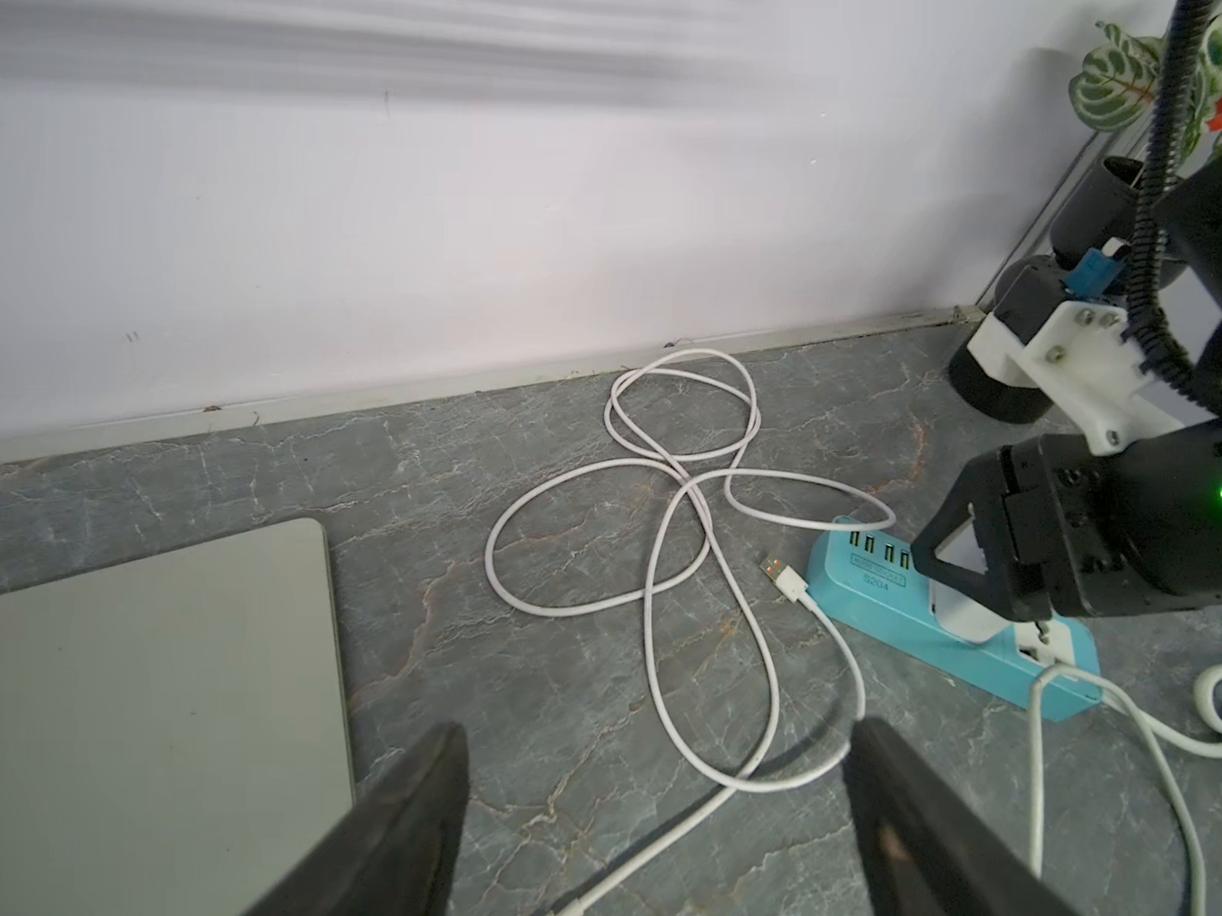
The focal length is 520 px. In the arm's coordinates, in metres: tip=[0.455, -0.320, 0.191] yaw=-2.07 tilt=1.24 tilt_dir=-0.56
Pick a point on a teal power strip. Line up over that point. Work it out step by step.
Teal power strip: pixel (869, 588)
Spot straight below the gripper: (573, 882)
Error right in the picture ≈ 0.154 m
Error up in the picture ≈ 0.124 m
Picture right, in the arm's axes = (cos(yaw), sin(yaw)) = (cos(-2.07), sin(-2.07)) = (-0.479, -0.878)
Picture up, in the arm's axes = (-sin(yaw), cos(yaw)) = (0.878, -0.479)
Move = error right × picture right + error up × picture up = 0.154 × (-0.479, -0.878) + 0.124 × (0.878, -0.479) = (0.035, -0.195) m
Target = tip + move = (0.455, -0.320) + (0.035, -0.195) = (0.490, -0.515) m
Length of the move = √(0.035² + (-0.195)²) = 0.198 m
Lined up before the move (within 0.02 m)? 0.198 ≥ 0.02, so no
